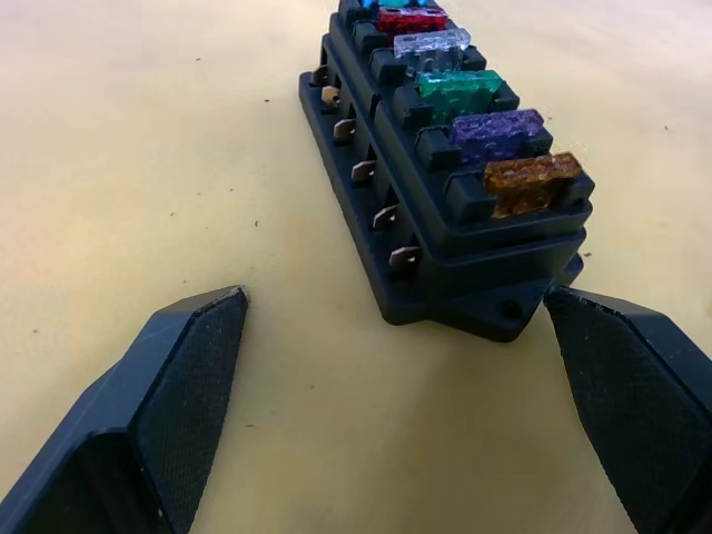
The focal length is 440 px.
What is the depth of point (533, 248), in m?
0.090
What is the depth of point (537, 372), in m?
0.100
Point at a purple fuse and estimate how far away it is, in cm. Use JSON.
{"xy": [491, 136], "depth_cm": 8.9}
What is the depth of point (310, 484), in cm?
8.0
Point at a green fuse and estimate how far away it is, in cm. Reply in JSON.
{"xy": [456, 94], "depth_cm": 9.9}
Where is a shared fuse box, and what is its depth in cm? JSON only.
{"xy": [465, 216], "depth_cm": 8.2}
